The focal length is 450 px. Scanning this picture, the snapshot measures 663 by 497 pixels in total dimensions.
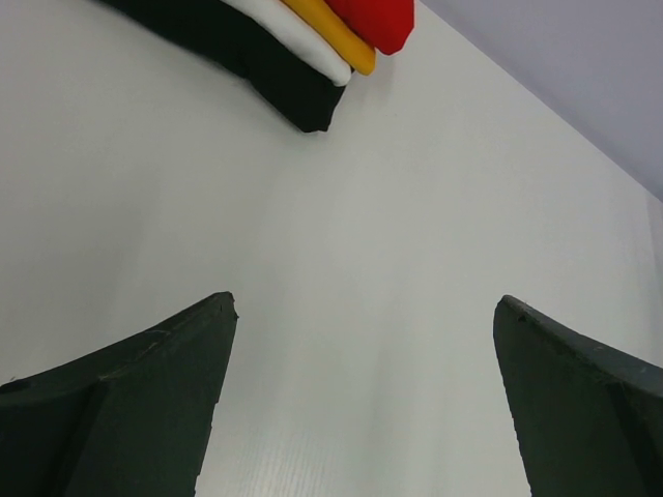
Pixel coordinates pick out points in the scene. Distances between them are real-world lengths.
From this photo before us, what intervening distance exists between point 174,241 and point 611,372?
28.3cm

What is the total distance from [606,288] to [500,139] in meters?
0.247

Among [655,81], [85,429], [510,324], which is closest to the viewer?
[85,429]

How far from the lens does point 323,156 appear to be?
402 millimetres

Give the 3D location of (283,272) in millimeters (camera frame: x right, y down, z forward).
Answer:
(-36, 19, 346)

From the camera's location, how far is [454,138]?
0.509 metres

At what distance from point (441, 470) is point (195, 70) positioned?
38.1cm

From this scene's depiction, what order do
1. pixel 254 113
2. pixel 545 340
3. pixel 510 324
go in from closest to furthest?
pixel 545 340 < pixel 510 324 < pixel 254 113

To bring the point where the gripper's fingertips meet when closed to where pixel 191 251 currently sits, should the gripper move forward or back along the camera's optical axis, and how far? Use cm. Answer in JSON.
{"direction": "forward", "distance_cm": 16.8}

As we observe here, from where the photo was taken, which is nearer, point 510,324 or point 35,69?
point 510,324

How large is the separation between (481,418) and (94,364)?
37.9 cm

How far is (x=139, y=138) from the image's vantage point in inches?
12.76

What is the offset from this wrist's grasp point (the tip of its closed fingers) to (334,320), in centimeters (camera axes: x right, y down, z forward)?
(-0.7, 3.8, 20.6)

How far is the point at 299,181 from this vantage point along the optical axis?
0.380 m

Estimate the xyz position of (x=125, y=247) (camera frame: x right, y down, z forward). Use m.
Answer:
(-0.132, 0.000, 0.296)

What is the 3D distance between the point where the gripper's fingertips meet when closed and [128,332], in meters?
0.190

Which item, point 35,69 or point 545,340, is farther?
point 35,69

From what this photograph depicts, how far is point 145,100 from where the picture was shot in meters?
0.336

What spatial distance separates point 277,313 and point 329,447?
10.4cm

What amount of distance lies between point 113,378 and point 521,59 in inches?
26.93

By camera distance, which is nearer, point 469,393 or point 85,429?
point 85,429

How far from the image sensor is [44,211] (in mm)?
280

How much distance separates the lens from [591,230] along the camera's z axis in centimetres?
60.4

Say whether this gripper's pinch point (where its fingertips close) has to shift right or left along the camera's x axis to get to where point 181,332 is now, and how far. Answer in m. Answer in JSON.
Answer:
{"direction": "left", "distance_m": 0.046}

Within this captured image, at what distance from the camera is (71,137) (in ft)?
0.991

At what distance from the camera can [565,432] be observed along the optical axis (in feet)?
0.304

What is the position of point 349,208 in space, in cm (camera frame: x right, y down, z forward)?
(1.7, -3.5, 39.8)
